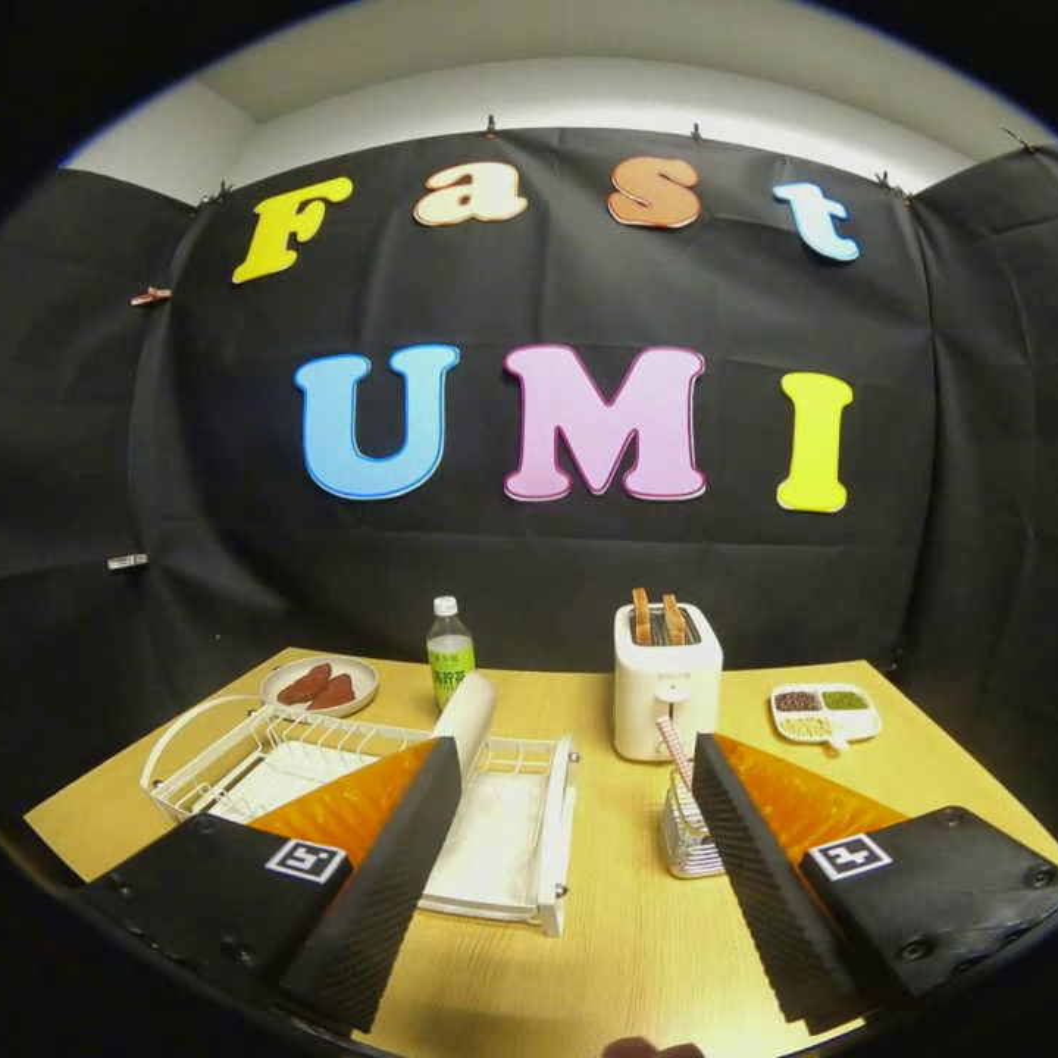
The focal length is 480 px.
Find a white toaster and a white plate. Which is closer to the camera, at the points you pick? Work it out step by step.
White toaster: at (667, 678), depth ≈ 50.0 cm
White plate: at (347, 666), depth ≈ 74.0 cm
Comparison: 50.0 < 74.0
Answer: white toaster
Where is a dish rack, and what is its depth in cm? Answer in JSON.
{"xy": [288, 747], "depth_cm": 49.0}
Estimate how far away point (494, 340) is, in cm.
75.1
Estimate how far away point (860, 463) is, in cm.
82.8
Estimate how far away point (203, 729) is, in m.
0.497
